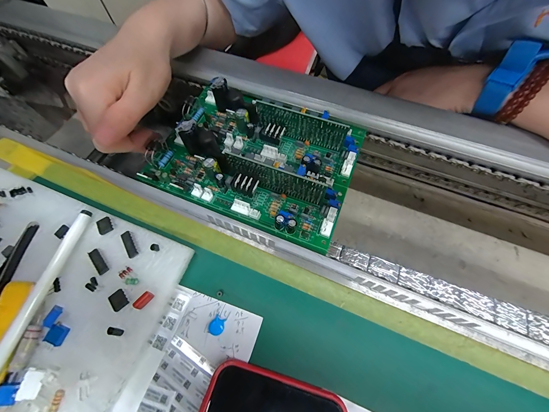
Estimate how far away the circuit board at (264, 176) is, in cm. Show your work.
Edge pixels: (146, 116), (346, 194)
Actual size ≈ 19.0 cm
Size in pixels = √((346 - 146)² + (194 - 116)²) = 215 px
Focal length ≈ 250 px
Distance = focal length × actual size / size in pixels = 250 × 19.0 / 215 = 22.1 cm
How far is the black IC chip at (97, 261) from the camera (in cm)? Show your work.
Edge pixels: (92, 250), (105, 273)
Actual size ≈ 1.8 cm
Size in pixels = √((105 - 92)² + (273 - 250)²) = 26 px
Distance = focal length × actual size / size in pixels = 250 × 1.8 / 26 = 17.3 cm
